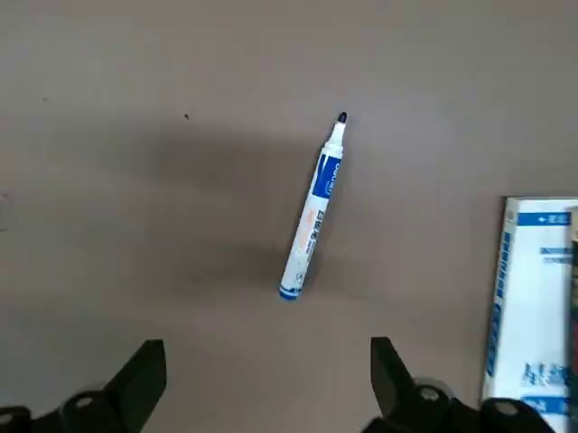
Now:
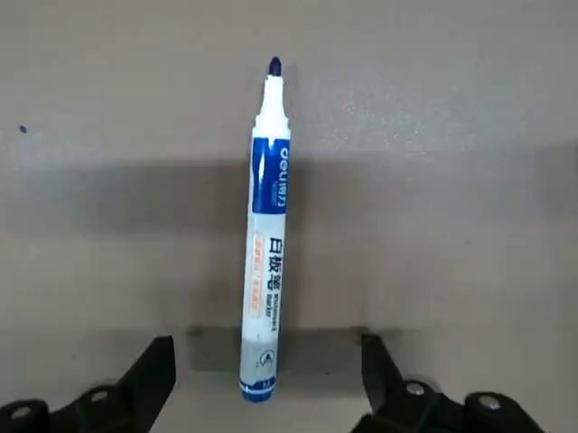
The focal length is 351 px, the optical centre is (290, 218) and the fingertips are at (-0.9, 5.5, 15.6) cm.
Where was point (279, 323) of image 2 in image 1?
[310, 259]
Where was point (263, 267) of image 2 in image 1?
[310, 225]
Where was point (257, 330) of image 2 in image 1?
[298, 259]
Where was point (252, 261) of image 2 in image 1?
[305, 220]
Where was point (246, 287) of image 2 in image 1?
[297, 232]
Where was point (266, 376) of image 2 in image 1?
[297, 287]
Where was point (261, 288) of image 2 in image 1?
[306, 236]
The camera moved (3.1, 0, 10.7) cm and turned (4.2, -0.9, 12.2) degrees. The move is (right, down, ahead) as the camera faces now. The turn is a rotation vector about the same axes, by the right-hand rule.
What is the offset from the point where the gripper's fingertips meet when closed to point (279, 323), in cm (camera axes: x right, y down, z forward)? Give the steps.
Match in image 1: (310, 259)
Lens distortion: small
With the camera's turn undone = (310, 259) rotated by (-4.2, 0.9, -12.2) degrees = (327, 279)
Disparity in x = 327 - 279 = 48 px
Pixels from centre = 327 - 290 = 37 px
Depth = (focal length * move right - pixels from centre * move ahead) / disparity = (351 * 3.1 - 37 * 10.7) / 48 = (1088.1 - 395.9) / 48 = 692.2 / 48 = 14.4 cm
Right of the camera = (x - centre x) * depth / focal length = (279 - 290) * 14.4 / 351 = -0.5 cm
Down from the camera = (y - centre y) * depth / focal length = (323 - 218) * 14.4 / 351 = 4.3 cm
Offset = (right, down, depth) - fingertips = (-0.5, 4.3, 14.4) - (-0.9, 5.5, 15.6) = (0.4, -1.2, -1.2) cm
If I closed now, would that point be between the fingertips? maybe
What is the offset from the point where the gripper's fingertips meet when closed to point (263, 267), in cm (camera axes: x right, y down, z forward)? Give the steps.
Match in image 1: (310, 225)
Lens distortion: small
With the camera's turn undone = (310, 225) rotated by (-4.2, 0.9, -12.2) degrees = (319, 246)
Disparity in x = 319 - 263 = 56 px
Pixels from centre = 319 - 290 = 29 px
Depth = (focal length * move right - pixels from centre * move ahead) / disparity = (351 * 3.1 - 29 * 10.7) / 56 = (1088.1 - 310.3) / 56 = 777.8 / 56 = 13.9 cm
Right of the camera = (x - centre x) * depth / focal length = (263 - 290) * 13.9 / 351 = -1.1 cm
Down from the camera = (y - centre y) * depth / focal length = (267 - 218) * 13.9 / 351 = 1.9 cm
Offset = (right, down, depth) - fingertips = (-1.1, 1.9, 13.9) - (-0.9, 5.5, 15.6) = (-0.2, -3.6, -1.7) cm
If I closed now, would that point be between the fingertips? no
